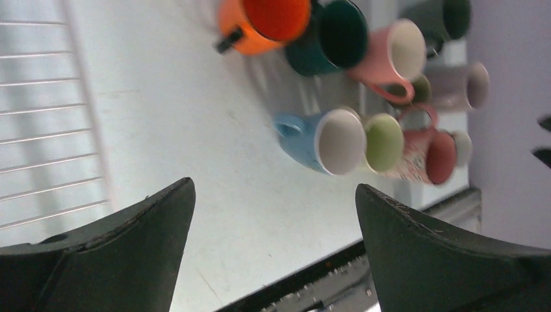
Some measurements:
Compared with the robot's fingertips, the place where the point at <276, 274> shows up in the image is lower.
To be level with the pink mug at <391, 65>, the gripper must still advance 25.5 centimetres.
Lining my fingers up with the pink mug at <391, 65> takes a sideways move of 15.8 centimetres to the right.
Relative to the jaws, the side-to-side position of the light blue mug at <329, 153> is 7.5 centimetres to the right.
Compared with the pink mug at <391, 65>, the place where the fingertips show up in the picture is lower.
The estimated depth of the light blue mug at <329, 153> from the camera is 38.6 centimetres.
